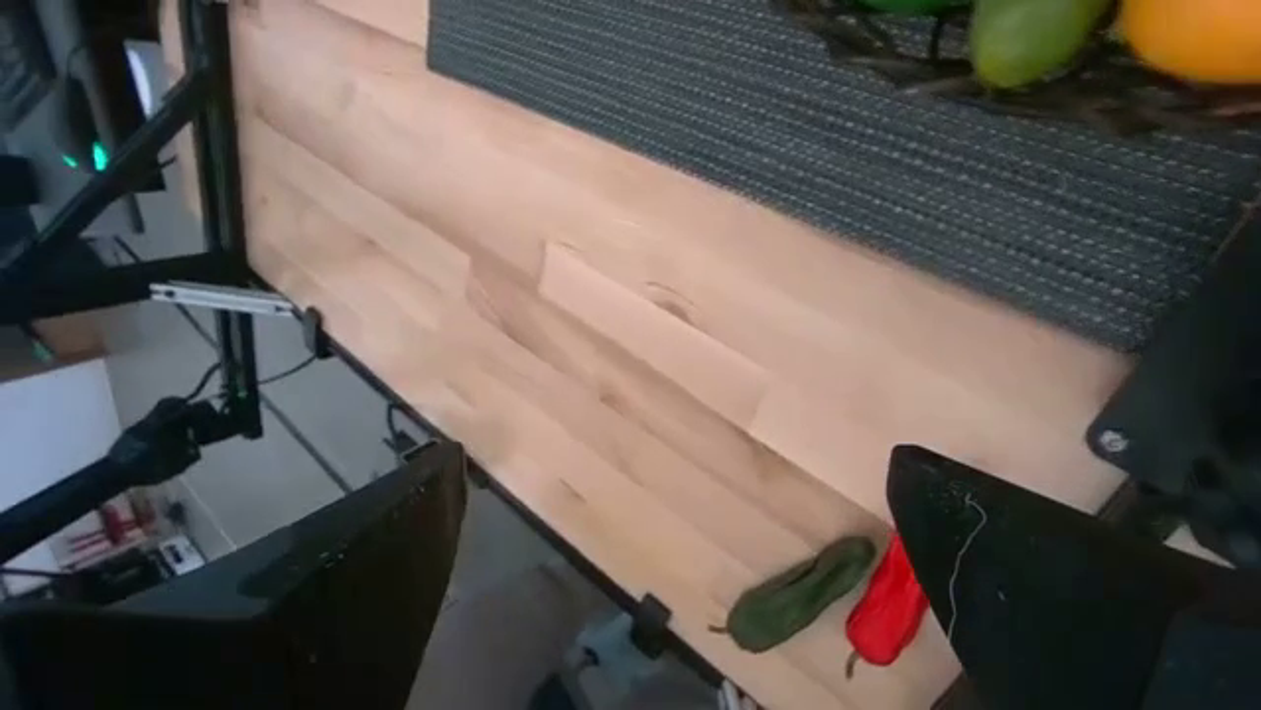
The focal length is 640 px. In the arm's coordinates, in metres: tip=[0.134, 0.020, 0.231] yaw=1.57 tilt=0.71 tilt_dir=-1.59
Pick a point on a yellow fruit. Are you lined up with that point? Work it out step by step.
Yellow fruit: pixel (1193, 38)
Where the gripper would land, going straight down: (1007, 264)
Error right in the picture ≈ 0.047 m
Error up in the picture ≈ 0.074 m
Picture right, in the arm's axes = (cos(yaw), sin(yaw)) = (cos(1.57), sin(1.57)) = (0.001, 1.000)
Picture up, in the arm's axes = (-sin(yaw), cos(yaw)) = (-1.000, 0.001)
Move = error right * picture right + error up * picture up = 0.047 * (0.001, 1.000) + 0.074 * (-1.000, 0.001) = (-0.074, 0.047) m
Target = tip + move = (0.134, 0.020) + (-0.074, 0.047) = (0.060, 0.067) m
Length of the move = sqrt((-0.074)^2 + 0.047^2) = 0.088 m
Lined up (within 0.02 m)? 0.088 >= 0.02, so no
